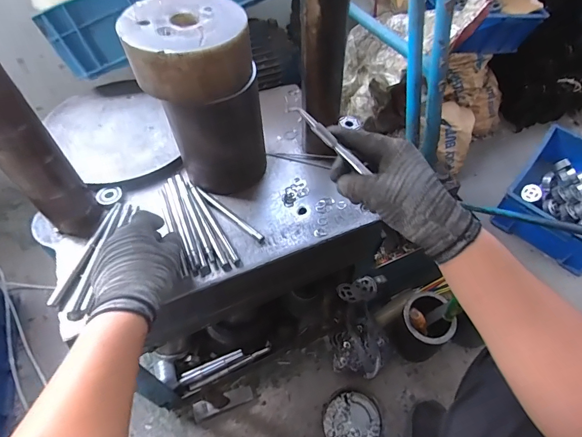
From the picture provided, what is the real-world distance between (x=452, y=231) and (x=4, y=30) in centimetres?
105.4

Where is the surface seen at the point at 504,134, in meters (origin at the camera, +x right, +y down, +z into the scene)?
(0.799, -0.311, 1.298)

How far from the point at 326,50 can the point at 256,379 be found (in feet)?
2.324

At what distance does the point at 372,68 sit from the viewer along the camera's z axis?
31.15 inches

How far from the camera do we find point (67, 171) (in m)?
0.534

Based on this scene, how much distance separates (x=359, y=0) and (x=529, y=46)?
672 mm

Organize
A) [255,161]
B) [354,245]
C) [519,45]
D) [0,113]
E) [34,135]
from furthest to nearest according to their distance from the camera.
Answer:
[519,45]
[354,245]
[255,161]
[34,135]
[0,113]

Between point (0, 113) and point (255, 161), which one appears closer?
point (0, 113)

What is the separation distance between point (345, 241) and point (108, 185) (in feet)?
1.397

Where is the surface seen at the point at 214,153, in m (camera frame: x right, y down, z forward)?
(-0.107, -0.096, 0.556)

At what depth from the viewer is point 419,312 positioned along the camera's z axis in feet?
2.536

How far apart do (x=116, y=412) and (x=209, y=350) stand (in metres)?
0.521

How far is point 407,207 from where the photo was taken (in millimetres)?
337

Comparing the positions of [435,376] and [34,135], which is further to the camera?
[435,376]

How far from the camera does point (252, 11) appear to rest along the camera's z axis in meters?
0.911

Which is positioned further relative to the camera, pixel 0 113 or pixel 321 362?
pixel 321 362

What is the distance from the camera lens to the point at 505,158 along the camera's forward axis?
1.270m

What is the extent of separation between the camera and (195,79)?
44.6cm

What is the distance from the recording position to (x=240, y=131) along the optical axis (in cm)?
56.3

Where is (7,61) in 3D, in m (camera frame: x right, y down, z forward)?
(-0.648, -0.368, 0.934)

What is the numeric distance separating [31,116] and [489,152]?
1.315 metres

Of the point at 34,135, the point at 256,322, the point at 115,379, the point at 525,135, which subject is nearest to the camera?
the point at 115,379

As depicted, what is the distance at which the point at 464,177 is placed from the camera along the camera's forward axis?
3.953ft
